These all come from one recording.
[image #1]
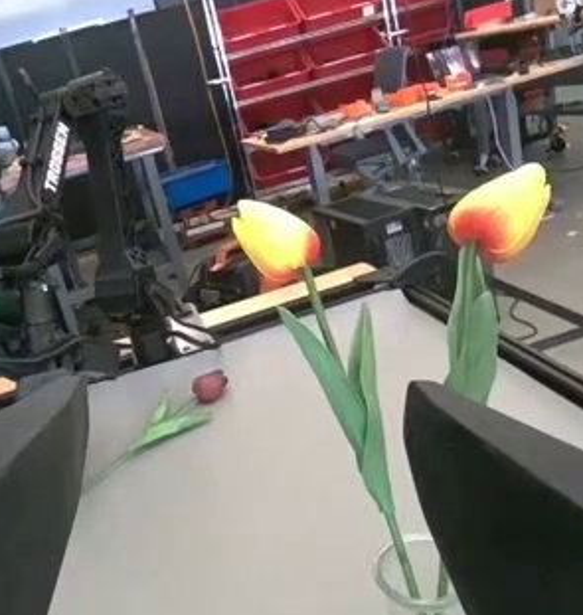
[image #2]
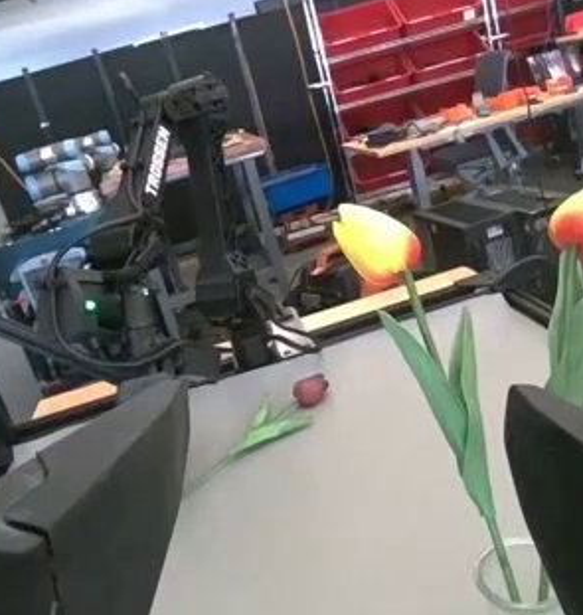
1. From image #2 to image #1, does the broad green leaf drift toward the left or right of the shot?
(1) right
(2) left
2
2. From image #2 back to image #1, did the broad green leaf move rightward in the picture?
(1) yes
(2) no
2
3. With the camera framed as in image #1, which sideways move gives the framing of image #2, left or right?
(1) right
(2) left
2
